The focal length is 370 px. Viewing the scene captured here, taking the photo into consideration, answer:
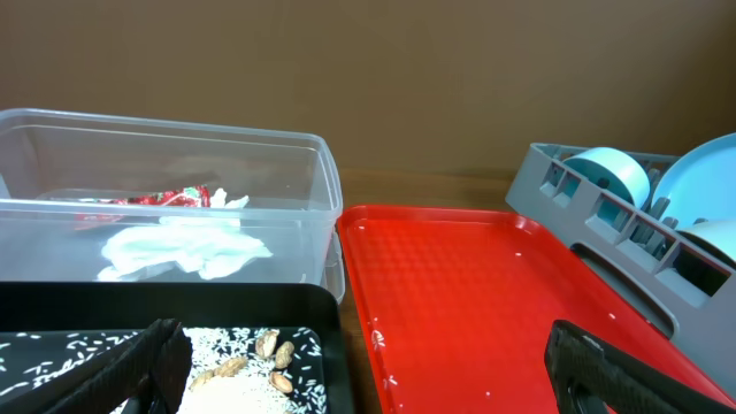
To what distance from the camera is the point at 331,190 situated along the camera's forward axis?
0.336 meters

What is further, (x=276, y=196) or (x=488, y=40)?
(x=488, y=40)

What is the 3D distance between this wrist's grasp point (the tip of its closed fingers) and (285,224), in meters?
0.202

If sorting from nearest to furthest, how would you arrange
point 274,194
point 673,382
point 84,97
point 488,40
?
point 673,382 → point 274,194 → point 84,97 → point 488,40

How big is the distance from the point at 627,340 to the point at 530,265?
12.6 centimetres

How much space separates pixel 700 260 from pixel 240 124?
59.0cm

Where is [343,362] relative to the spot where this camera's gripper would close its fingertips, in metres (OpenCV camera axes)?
(-0.017, 0.073, 0.161)

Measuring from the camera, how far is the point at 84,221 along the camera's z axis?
0.252m

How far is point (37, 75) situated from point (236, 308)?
46.3cm

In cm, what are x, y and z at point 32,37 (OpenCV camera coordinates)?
(-42.8, -21.7, 47.1)

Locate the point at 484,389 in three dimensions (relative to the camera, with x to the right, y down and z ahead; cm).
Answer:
(9.2, 14.4, 29.6)

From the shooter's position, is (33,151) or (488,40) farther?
(488,40)

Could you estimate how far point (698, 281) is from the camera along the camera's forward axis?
0.358 metres

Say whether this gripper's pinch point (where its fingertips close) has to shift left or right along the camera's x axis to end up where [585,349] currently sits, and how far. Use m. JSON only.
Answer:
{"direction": "right", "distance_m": 0.047}

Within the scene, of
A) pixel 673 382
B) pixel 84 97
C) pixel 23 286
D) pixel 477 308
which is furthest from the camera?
pixel 84 97

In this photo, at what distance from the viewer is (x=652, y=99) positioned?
71.2cm

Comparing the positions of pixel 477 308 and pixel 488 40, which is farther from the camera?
pixel 488 40

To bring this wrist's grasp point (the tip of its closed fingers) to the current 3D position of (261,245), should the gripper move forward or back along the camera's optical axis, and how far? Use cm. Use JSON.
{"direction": "forward", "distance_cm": 20.2}

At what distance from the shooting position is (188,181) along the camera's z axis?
43.1 cm

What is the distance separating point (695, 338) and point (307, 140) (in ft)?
1.439

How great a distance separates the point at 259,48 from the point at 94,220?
36.7 cm

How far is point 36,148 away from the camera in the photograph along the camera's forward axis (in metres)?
0.377

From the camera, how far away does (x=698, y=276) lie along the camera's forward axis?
14.07 inches

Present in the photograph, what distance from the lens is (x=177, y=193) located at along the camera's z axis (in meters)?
0.423

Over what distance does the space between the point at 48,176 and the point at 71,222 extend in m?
0.205

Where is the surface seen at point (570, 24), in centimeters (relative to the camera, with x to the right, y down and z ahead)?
(33.3, -30.2, 60.9)

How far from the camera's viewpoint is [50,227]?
0.252 m
